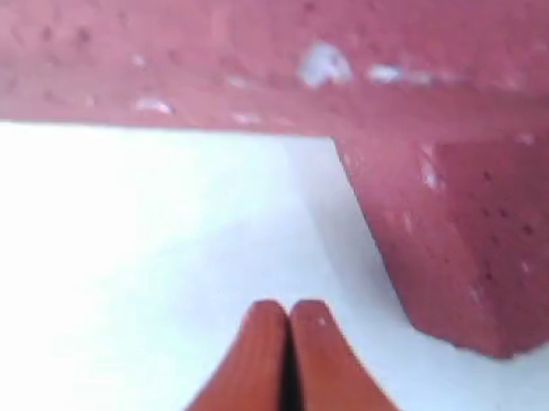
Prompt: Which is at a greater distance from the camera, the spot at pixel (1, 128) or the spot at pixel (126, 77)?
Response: The spot at pixel (1, 128)

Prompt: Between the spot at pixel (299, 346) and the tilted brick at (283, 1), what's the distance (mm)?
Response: Approx. 51 mm

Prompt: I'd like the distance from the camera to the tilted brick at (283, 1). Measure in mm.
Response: Approx. 73 mm

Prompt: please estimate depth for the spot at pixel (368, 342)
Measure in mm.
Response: Approx. 178 mm

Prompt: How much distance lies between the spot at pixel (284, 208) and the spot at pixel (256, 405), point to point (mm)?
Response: Approx. 95 mm

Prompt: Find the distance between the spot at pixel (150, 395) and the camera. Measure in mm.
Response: Approx. 164 mm

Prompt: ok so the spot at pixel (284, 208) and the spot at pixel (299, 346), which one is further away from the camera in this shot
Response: The spot at pixel (284, 208)

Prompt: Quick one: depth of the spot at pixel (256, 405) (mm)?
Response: Approx. 82 mm

